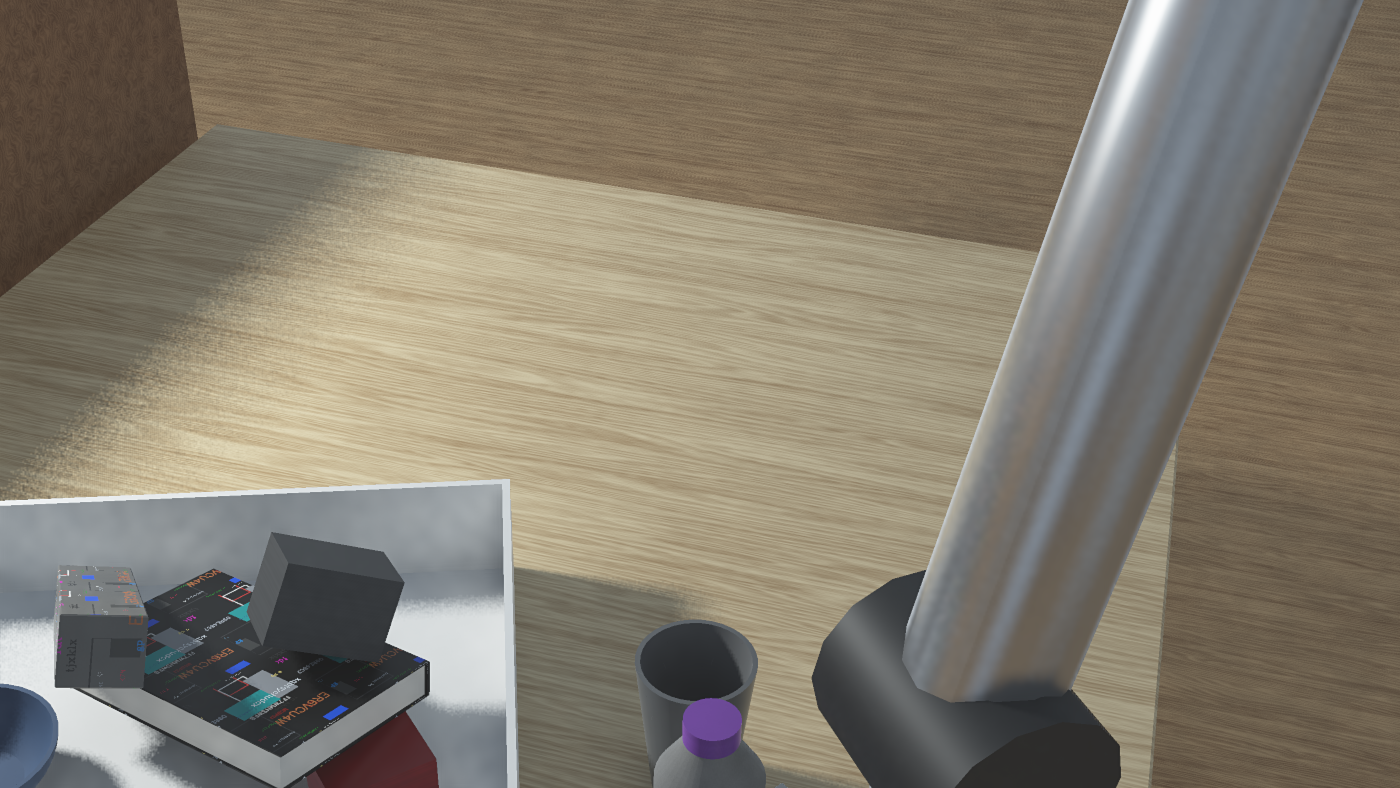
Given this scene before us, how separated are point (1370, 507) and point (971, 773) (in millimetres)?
1735

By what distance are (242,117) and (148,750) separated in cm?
235.7

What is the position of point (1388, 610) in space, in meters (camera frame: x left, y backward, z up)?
(-0.855, -2.076, -0.269)

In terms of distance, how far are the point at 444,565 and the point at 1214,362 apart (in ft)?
5.612

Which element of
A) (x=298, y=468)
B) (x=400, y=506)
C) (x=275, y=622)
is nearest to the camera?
(x=275, y=622)

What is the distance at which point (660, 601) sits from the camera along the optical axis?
1.119 m

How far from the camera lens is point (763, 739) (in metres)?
1.017

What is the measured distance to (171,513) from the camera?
108.3 cm

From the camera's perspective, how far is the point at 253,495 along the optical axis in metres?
1.082

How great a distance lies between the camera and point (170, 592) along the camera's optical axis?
1.038m

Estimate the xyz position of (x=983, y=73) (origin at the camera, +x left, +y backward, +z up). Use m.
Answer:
(-0.583, -3.436, 0.659)

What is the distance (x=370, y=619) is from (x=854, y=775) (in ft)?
0.985

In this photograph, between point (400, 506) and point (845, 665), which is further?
point (400, 506)

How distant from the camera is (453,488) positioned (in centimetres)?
109.6

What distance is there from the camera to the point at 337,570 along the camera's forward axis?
955 millimetres

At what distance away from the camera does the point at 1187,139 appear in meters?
0.598

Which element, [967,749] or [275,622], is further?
[275,622]
